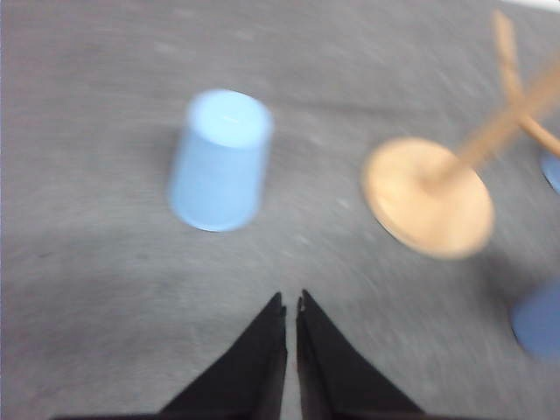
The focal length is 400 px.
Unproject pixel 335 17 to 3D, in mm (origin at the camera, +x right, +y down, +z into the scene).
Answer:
(67, -291, 605)

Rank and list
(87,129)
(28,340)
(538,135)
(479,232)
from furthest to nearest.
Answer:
(479,232), (87,129), (538,135), (28,340)

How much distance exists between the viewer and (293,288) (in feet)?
1.190

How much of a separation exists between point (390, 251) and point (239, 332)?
0.176 metres

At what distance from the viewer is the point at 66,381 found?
282 mm

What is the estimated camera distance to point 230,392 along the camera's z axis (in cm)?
7.5

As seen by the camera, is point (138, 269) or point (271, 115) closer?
point (138, 269)

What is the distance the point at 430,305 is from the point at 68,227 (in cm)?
33.7

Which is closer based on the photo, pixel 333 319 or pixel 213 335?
pixel 213 335

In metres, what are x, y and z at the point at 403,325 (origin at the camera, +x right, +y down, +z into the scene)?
(0.104, 0.107, 0.369)

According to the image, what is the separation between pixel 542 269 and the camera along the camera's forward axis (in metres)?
0.445

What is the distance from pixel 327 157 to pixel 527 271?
252 mm

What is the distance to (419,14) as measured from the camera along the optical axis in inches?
26.38

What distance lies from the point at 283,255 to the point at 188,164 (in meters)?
0.124

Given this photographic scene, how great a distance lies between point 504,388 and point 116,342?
1.097 ft

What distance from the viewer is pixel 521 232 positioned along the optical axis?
46.8 centimetres

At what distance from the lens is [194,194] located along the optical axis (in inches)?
13.36

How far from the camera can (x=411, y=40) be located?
62.3 cm

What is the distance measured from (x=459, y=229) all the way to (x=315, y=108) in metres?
0.220

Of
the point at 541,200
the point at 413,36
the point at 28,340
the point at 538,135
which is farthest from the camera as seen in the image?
the point at 413,36

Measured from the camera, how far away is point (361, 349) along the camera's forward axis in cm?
34.8

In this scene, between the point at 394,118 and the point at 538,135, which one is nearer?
the point at 538,135

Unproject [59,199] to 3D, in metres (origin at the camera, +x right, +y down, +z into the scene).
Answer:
(-0.204, -0.008, 0.353)
